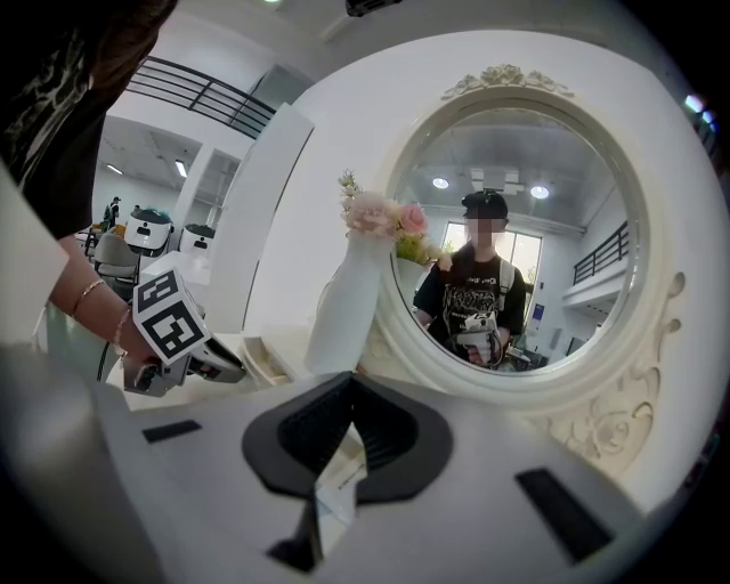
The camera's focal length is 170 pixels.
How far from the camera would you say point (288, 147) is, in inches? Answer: 30.3 inches
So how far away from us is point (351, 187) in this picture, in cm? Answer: 25.5 centimeters
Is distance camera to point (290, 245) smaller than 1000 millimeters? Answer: yes
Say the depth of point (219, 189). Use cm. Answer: 269.9 centimeters
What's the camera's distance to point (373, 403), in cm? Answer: 8.1 centimeters
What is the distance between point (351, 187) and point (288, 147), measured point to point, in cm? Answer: 91.9 centimeters
